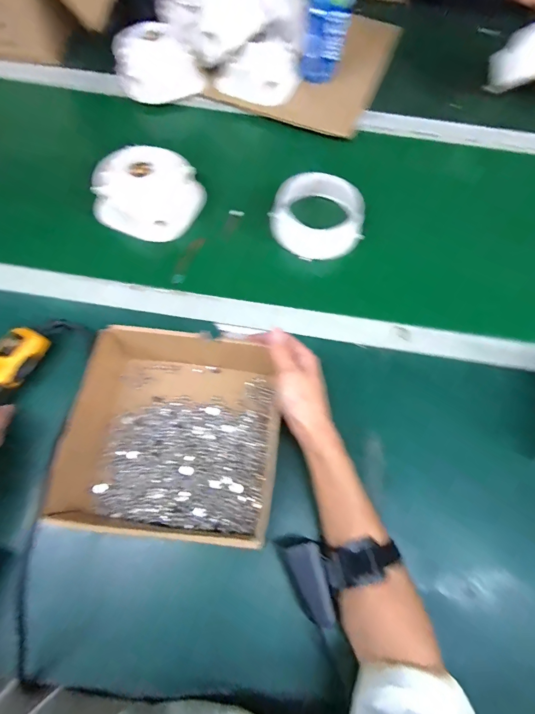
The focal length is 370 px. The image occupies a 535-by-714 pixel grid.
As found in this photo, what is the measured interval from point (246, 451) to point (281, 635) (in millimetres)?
191

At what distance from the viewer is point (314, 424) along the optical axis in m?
0.37

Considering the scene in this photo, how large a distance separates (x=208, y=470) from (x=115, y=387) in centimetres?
14.3

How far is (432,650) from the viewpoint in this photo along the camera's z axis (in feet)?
0.99

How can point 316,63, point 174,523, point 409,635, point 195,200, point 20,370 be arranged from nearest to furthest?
point 409,635 → point 174,523 → point 20,370 → point 195,200 → point 316,63

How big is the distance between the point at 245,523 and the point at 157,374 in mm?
204

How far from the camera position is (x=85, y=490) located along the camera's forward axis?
408 mm

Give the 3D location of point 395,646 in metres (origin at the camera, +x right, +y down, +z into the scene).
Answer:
(0.105, 0.236, 0.301)

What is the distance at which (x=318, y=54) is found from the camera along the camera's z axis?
64.9cm

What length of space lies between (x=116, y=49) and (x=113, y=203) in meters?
0.32

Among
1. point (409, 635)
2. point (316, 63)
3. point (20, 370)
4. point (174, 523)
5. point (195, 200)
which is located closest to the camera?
point (409, 635)

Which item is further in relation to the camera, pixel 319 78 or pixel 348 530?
pixel 319 78

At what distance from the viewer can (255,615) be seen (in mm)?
399

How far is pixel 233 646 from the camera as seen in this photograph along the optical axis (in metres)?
0.39

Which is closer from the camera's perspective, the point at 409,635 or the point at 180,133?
the point at 409,635

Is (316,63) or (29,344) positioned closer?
(29,344)

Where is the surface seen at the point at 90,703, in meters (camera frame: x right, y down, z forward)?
(-0.166, 0.324, 0.344)

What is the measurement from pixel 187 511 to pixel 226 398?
132mm

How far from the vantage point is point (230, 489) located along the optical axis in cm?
40.2

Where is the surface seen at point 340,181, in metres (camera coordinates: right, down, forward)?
(0.104, -0.252, 0.528)

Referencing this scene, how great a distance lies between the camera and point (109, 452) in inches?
16.45

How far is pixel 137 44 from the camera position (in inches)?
24.95

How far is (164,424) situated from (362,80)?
694 millimetres
